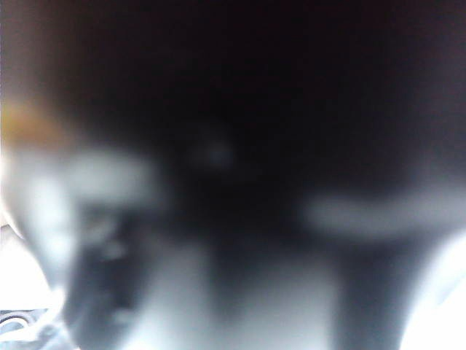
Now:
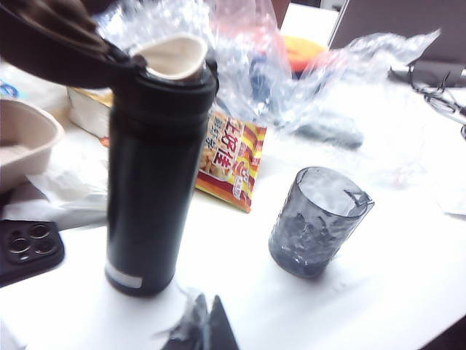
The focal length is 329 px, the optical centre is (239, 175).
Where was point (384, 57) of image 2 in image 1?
out of view
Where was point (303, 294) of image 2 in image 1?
out of view
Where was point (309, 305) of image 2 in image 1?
out of view
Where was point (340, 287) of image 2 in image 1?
out of view
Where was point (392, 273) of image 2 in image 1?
out of view
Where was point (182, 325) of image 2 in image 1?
out of view
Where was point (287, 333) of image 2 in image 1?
out of view
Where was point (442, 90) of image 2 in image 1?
out of view
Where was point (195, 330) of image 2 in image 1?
out of view
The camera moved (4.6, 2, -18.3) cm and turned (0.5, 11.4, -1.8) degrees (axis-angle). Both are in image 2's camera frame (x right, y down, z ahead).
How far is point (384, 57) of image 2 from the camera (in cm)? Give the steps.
Same point in image 1: out of view, so can't triangulate
Estimated depth ≈ 47.6 cm
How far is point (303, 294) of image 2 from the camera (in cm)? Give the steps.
Same point in image 1: out of view, so can't triangulate
Estimated depth ≈ 34.6 cm
